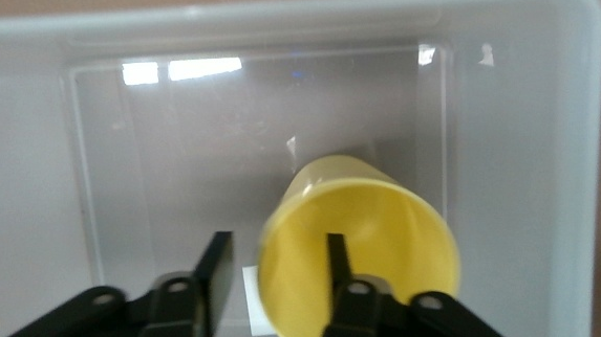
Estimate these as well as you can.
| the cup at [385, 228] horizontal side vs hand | Right. |
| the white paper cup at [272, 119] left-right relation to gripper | White paper cup not visible. |
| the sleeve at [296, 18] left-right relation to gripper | Not in the image. |
